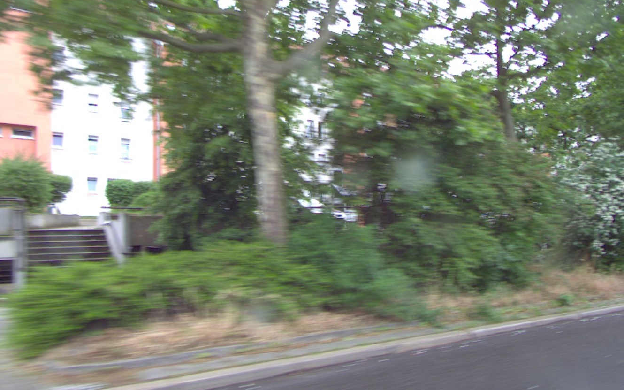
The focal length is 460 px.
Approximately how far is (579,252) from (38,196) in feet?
60.5

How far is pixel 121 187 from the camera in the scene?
23.8 m

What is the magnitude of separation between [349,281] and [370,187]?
193 centimetres

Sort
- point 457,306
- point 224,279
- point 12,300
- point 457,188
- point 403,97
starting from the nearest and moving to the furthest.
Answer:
point 224,279 → point 403,97 → point 457,306 → point 457,188 → point 12,300

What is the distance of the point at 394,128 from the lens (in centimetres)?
688

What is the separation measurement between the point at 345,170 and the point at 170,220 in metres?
8.15

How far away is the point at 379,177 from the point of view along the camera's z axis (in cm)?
710

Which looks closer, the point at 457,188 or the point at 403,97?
the point at 403,97

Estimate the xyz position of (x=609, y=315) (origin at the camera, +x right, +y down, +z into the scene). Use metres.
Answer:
(4.86, 1.91, 8.05)

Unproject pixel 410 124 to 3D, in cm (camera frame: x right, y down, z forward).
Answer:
(145, -101, 714)

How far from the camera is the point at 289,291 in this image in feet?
19.4

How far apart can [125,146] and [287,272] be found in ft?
92.2

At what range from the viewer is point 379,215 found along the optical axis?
7950 millimetres

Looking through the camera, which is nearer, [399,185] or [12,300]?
[399,185]

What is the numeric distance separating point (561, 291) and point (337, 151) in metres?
4.67

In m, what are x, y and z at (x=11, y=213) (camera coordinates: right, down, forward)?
(-7.39, 0.43, 10.69)

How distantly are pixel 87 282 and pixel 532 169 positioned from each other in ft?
25.8

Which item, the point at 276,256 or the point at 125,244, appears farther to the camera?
the point at 125,244

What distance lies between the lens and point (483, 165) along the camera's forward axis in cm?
803

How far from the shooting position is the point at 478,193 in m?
8.06

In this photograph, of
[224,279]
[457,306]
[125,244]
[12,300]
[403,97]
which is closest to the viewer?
[224,279]

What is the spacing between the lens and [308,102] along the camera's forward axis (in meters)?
8.05

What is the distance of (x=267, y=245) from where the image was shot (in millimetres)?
6554
